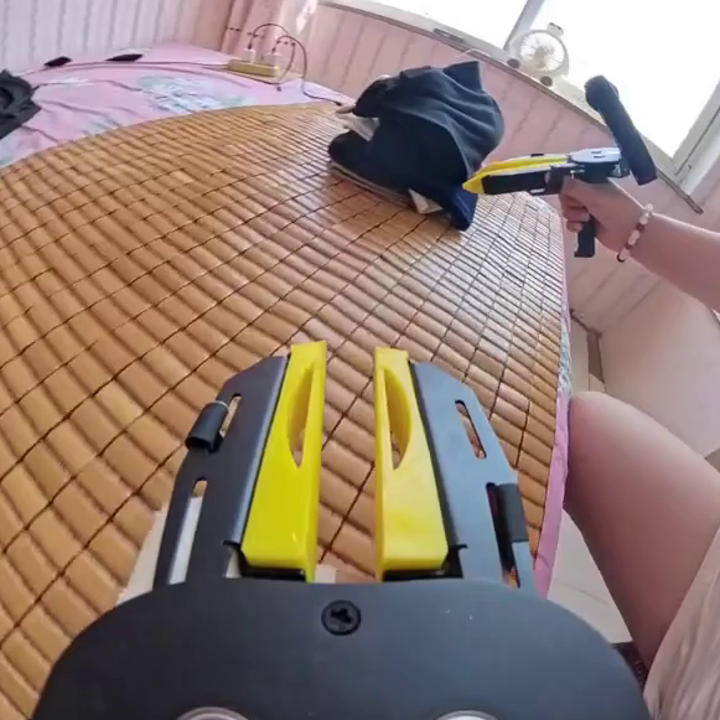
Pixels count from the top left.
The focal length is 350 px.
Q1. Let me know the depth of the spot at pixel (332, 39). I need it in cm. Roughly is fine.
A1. 147 centimeters.

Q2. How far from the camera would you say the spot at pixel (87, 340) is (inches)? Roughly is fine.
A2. 10 inches.

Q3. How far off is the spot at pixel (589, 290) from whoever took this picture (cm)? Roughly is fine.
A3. 172 centimeters.

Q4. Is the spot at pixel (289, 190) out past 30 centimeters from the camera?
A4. Yes.

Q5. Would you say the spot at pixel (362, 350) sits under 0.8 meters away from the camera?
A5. Yes.

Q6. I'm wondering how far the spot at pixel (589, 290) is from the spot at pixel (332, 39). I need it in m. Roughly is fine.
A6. 2.07 meters.

